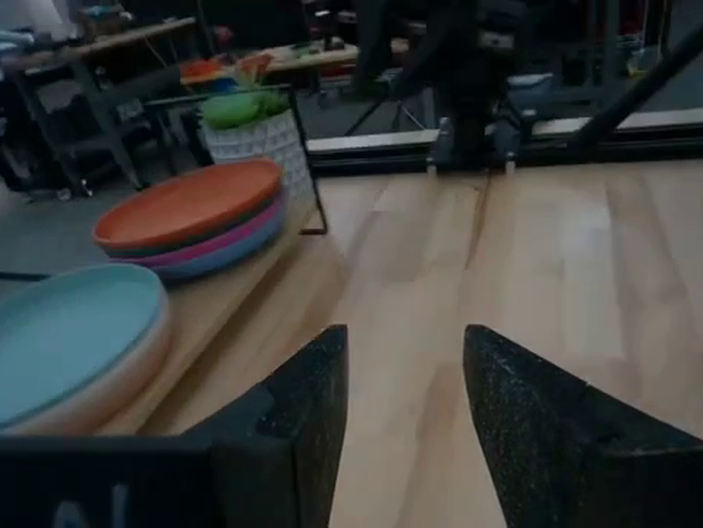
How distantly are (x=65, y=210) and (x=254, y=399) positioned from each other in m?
4.159

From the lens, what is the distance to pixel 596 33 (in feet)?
9.473

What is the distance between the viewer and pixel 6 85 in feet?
11.243

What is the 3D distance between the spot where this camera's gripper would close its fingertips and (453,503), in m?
0.210

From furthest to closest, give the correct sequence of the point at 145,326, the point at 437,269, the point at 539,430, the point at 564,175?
the point at 564,175 → the point at 437,269 → the point at 145,326 → the point at 539,430

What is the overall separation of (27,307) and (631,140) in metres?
0.741

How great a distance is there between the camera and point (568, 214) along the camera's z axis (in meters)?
0.532

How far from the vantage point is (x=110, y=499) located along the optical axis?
3.6 centimetres

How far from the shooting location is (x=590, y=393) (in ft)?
0.232

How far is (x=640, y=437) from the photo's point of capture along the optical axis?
5.8 cm

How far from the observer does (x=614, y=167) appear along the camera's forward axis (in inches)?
24.02

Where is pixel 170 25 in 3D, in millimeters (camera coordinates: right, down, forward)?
(-1371, -1810, 3662)

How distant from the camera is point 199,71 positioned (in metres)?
3.265

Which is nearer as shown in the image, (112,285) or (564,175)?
(112,285)

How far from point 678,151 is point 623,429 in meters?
0.691

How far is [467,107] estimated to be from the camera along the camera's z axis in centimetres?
63.6

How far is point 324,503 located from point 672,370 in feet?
1.117

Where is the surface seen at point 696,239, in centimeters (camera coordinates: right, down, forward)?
(33.7, -2.4, 44.6)

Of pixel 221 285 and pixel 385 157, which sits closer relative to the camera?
pixel 221 285

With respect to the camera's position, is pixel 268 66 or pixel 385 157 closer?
pixel 385 157

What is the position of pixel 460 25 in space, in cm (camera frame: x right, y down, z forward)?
(8.4, -18.3, 36.1)

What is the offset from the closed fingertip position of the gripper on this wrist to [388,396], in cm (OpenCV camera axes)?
(1.4, 7.9, 24.6)

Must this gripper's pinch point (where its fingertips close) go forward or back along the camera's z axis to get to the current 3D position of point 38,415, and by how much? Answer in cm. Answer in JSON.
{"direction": "forward", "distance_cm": 18.8}

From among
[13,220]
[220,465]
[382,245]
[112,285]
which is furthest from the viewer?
[13,220]

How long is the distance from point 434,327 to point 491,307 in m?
0.056

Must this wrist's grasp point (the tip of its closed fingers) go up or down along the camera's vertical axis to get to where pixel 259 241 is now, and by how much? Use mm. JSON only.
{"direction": "up", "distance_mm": 43}

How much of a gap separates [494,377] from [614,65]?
138.53 inches
